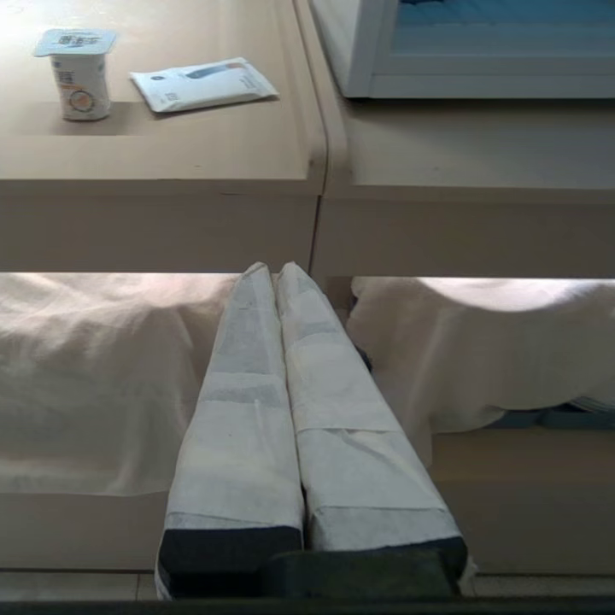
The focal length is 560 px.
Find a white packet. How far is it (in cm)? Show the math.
Position in the image: (201, 86)
Opposite edges: (143, 94), (263, 76)
Size in pixels = √((263 − 143)² + (94 − 76)²) = 121 px
Physical size ≈ 12.0 cm
Depth = focal length × physical size ÷ size in pixels = 560 × 12.0 ÷ 121 = 55.5 cm
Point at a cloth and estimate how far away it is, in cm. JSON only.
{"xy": [3, 383], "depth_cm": 77.0}
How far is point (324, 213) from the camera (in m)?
0.45
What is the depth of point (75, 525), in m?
0.90
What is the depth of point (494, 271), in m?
0.49
